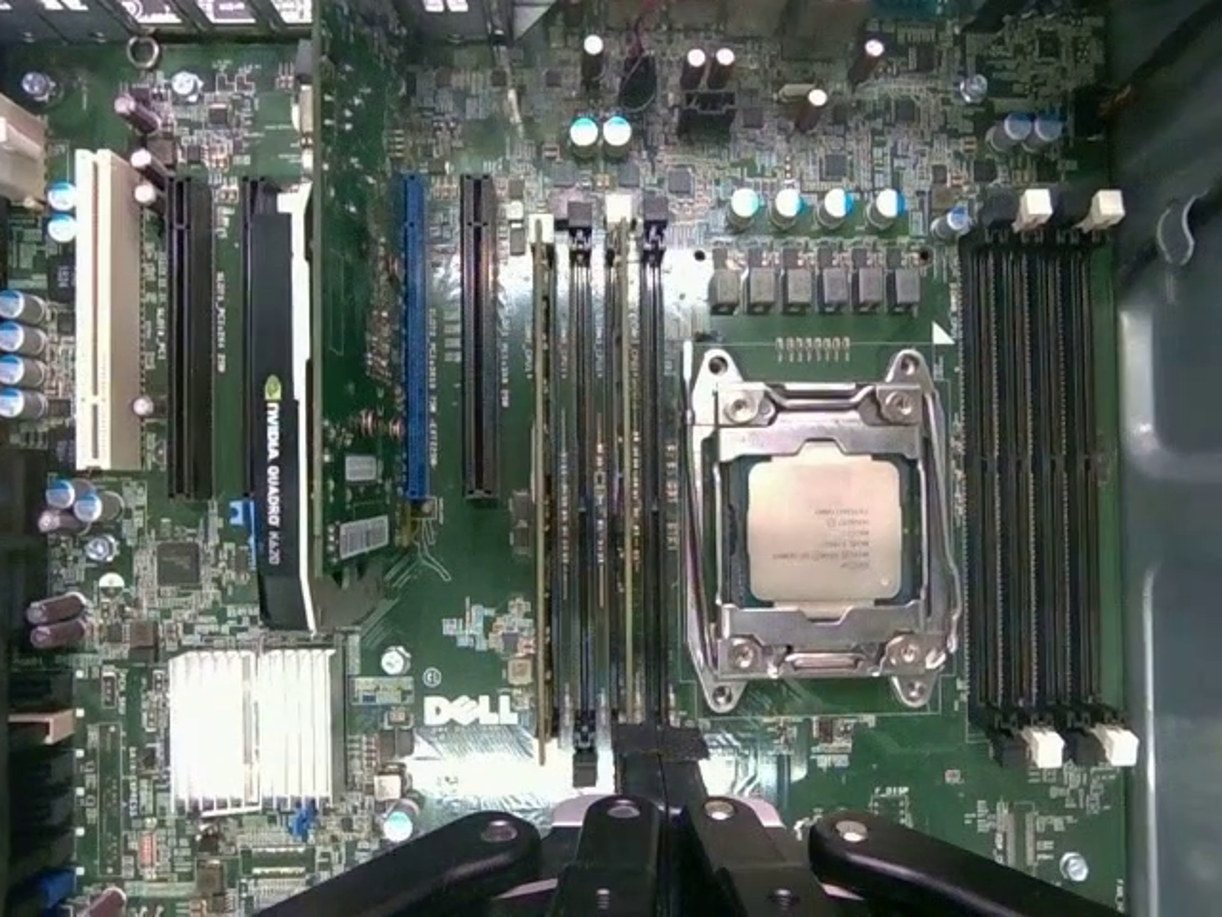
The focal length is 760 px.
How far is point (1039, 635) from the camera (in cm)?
21.7
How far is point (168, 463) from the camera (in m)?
0.206
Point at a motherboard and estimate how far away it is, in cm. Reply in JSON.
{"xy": [520, 383], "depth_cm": 21.7}
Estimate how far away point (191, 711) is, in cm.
20.2
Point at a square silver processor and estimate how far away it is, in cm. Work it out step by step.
Pixel: (808, 593)
Endpoints: (685, 527), (949, 521)
Size in the image = sqrt((949 - 685)^2 + (527 - 521)^2) = 264 px
True size ≈ 7.5 cm
Distance from the camera = focal length * true size / size in the image = 760 * 7.5 / 264 = 21.6 cm
